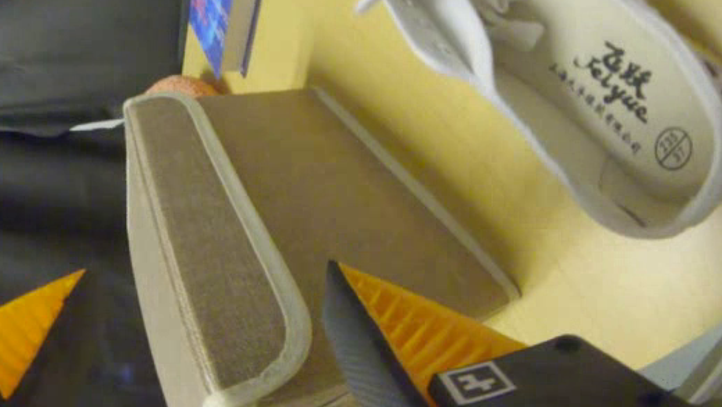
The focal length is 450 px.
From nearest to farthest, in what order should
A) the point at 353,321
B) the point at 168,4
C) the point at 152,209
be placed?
the point at 353,321 → the point at 152,209 → the point at 168,4

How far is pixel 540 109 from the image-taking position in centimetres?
19.8

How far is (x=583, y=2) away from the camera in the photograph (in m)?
0.177

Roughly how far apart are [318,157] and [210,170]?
7.7 centimetres

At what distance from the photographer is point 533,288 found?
24.9 centimetres

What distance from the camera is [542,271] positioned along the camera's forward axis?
24.3 cm

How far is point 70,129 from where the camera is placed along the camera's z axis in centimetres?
83.8

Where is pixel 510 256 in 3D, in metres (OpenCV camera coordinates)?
(0.090, 0.039, 0.262)

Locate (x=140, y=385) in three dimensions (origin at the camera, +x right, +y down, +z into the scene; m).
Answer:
(-0.324, 0.370, 0.647)

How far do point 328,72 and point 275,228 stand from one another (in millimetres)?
198

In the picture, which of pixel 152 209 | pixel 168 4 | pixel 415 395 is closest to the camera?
pixel 415 395

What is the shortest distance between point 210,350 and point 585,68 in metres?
0.215

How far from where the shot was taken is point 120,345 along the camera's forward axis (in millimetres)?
668

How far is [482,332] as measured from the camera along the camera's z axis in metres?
0.119

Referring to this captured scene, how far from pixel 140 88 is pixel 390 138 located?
2.539ft

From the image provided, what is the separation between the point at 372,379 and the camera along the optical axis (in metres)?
0.110

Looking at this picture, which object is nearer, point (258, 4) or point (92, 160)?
point (258, 4)

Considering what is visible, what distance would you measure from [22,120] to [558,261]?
102.7 cm

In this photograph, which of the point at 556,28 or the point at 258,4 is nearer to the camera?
the point at 556,28

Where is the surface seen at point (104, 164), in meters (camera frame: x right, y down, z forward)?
(-0.525, -0.077, 0.834)

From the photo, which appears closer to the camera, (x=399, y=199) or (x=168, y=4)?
(x=399, y=199)

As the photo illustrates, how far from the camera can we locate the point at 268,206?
10.10 inches

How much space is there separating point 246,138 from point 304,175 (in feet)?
0.174
